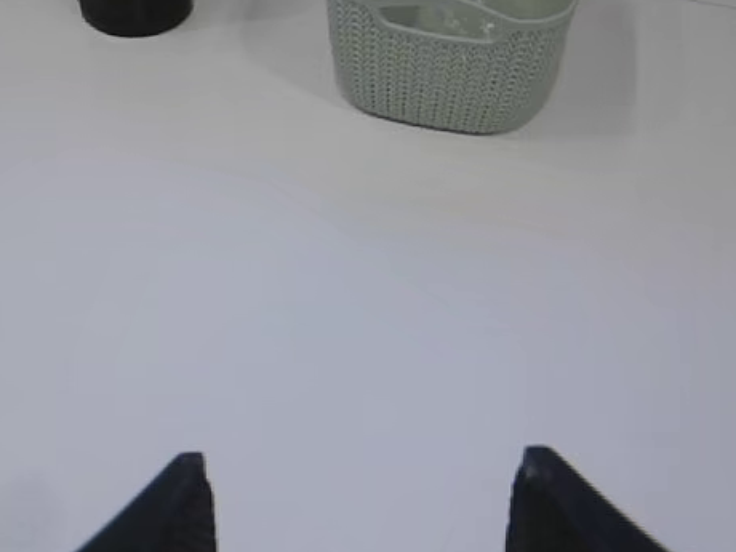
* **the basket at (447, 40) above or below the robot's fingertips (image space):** above
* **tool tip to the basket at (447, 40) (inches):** 15
